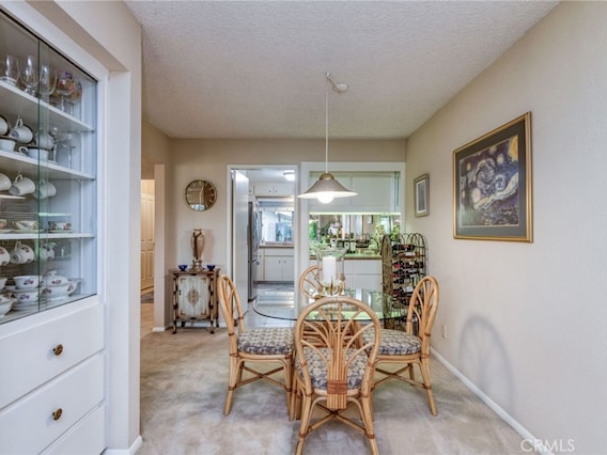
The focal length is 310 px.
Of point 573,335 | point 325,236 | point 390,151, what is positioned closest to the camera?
point 573,335

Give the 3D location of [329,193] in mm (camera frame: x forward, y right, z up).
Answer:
(2588, 213, 277)

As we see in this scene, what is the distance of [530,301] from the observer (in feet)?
6.40

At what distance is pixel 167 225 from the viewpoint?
4.09 metres

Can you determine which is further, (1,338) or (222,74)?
(222,74)

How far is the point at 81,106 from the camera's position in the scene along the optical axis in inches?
65.1

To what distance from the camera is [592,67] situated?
1531 millimetres

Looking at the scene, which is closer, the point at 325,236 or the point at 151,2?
the point at 151,2

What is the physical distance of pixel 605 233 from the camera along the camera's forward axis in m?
1.47

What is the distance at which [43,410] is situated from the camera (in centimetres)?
128

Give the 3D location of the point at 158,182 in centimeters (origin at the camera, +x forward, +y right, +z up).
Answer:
(402, -188, 59)

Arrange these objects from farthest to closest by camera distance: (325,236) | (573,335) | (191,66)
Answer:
(325,236) > (191,66) > (573,335)

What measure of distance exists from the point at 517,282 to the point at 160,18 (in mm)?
2723

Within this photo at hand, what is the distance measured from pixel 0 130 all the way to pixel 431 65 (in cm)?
258

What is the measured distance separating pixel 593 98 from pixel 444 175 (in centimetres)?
161

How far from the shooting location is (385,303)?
2653 millimetres

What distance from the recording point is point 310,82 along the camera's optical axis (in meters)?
2.62

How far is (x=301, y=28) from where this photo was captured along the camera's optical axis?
6.20 ft

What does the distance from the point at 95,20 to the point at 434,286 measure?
2404 mm

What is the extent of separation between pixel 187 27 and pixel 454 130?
236 centimetres

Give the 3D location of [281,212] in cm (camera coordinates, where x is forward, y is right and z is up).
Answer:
(784, -56, 39)

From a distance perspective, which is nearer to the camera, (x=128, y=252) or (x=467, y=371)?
(x=128, y=252)

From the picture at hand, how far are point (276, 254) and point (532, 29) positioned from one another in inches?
244
